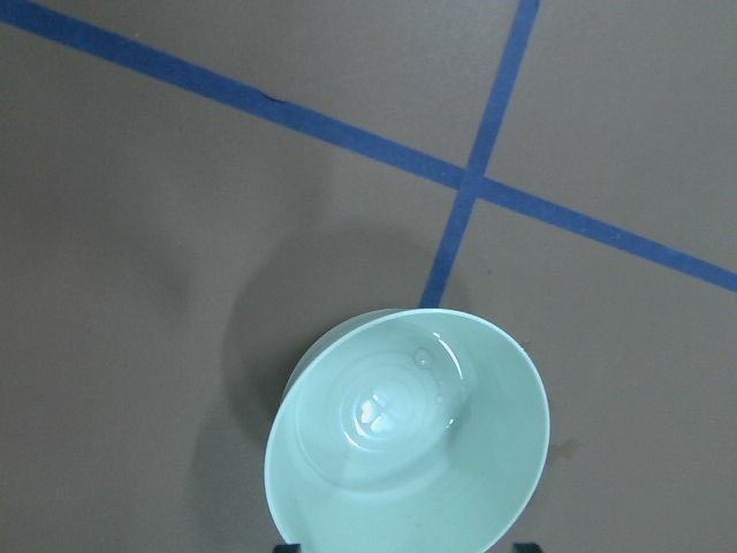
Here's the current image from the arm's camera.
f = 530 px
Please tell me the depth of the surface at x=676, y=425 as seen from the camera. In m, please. about 0.305 m
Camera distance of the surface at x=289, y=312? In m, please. about 0.231 m
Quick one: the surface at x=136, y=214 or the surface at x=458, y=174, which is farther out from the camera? the surface at x=458, y=174
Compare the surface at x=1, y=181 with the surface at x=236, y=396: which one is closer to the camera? the surface at x=1, y=181
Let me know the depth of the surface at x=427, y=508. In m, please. about 0.249 m
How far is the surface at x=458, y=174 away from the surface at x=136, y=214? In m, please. about 0.136 m
